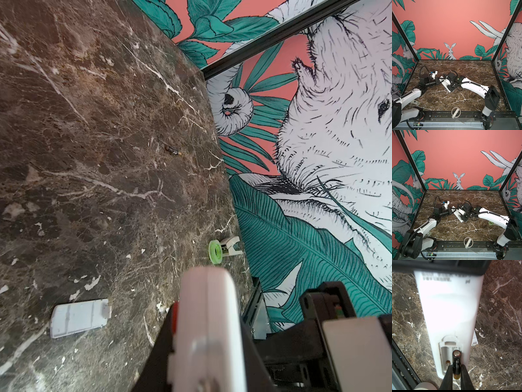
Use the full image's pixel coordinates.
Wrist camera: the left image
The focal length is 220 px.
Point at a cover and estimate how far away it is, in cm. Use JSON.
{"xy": [79, 317], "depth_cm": 21.8}
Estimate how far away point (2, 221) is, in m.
0.18
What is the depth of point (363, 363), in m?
0.08
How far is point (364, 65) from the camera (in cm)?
63.4
